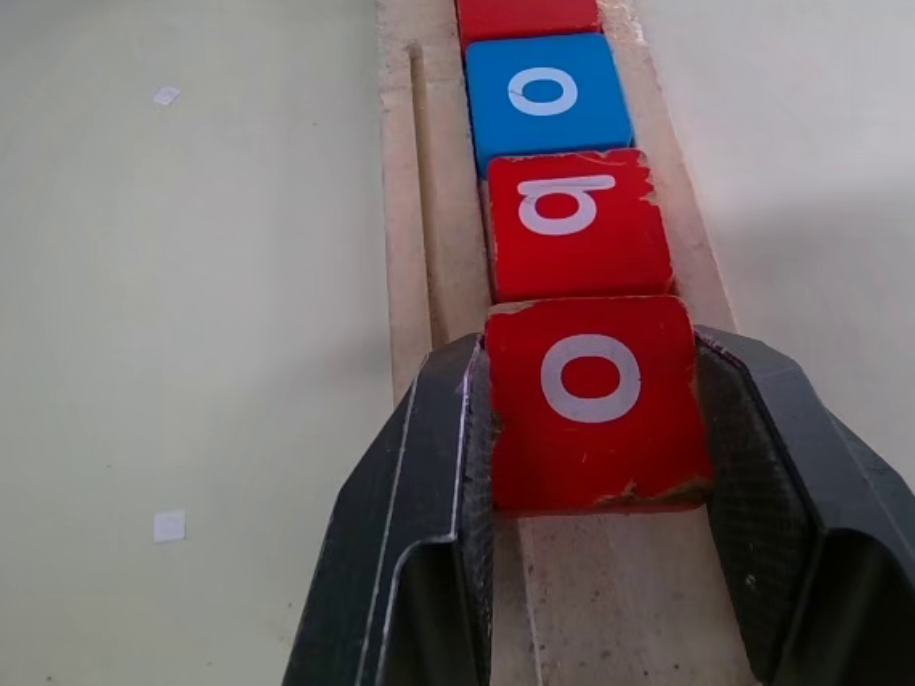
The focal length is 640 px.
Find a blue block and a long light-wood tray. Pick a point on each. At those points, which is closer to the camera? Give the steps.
Blue block: pixel (548, 95), depth ~ 12.8 cm
Long light-wood tray: pixel (615, 614), depth ~ 8.9 cm
Comparison: 8.9 < 12.8
Closer: long light-wood tray
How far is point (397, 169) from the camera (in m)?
0.128
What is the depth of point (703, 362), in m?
0.087
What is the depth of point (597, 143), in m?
0.123
